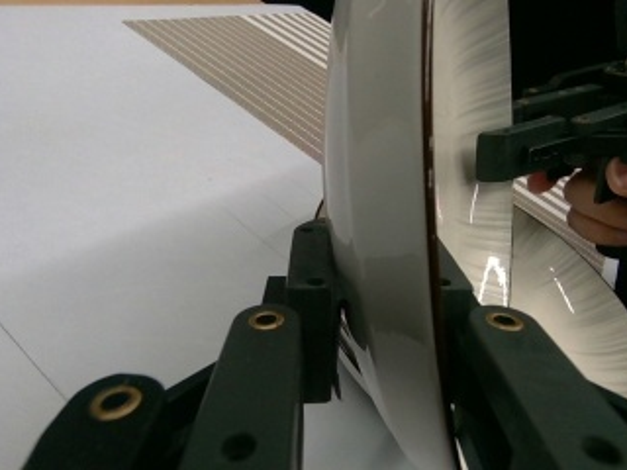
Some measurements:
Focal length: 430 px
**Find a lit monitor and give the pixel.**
No lit monitor in view

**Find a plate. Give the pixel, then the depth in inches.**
(471, 110), 7.8 inches

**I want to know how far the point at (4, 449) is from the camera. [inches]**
5.3 inches

